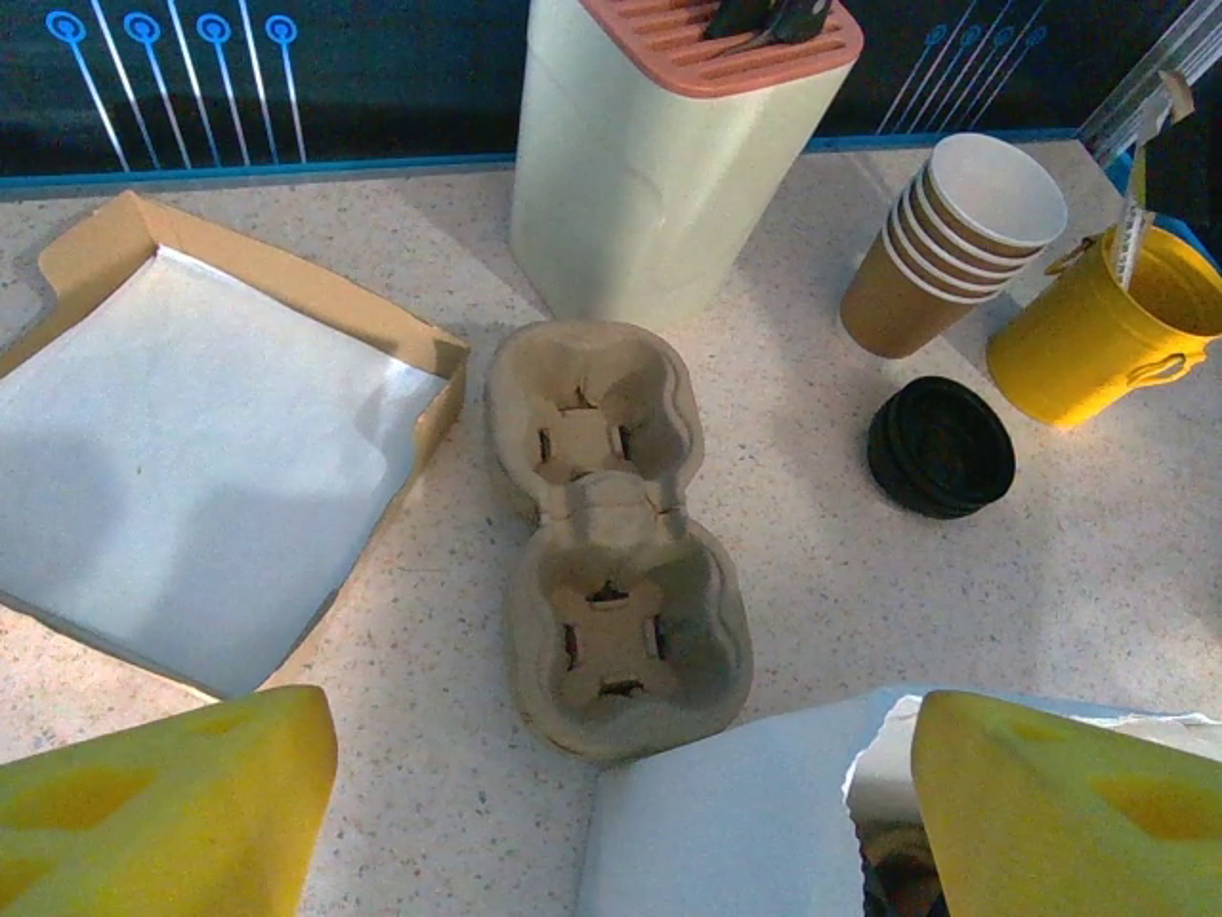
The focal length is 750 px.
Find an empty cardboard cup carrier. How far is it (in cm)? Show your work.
Location: (602, 535)
Edges: (601, 321), (638, 757)
Size in pixels = √((638 - 601)² + (757 - 321)²) = 438 px
Actual size ≈ 21.7 cm
Distance from the camera = focal length × actual size / size in pixels = 750 × 21.7 / 438 = 37.2 cm
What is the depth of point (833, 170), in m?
0.631
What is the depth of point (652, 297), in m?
0.450
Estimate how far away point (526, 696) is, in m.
0.303
